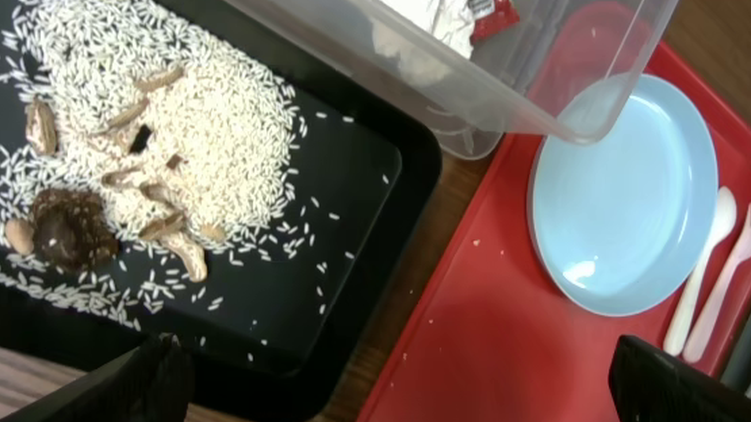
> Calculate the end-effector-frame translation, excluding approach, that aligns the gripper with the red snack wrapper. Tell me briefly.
6.2 cm to the right and 5.8 cm up.
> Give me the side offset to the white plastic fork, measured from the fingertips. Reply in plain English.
32.1 cm to the right to line up with the white plastic fork.
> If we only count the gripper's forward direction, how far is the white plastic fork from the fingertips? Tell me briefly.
Still 27.7 cm.
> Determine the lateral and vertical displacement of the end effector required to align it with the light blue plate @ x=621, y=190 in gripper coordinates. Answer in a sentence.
The alignment correction needed for the light blue plate @ x=621, y=190 in the gripper's own frame is 17.6 cm to the right and 7.3 cm down.
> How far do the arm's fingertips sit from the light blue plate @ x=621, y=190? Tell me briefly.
approx 31.4 cm
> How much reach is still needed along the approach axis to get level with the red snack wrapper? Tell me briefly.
Around 24.2 cm to go.
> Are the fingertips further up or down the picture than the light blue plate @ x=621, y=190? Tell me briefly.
In the picture, the fingertips appear further down.
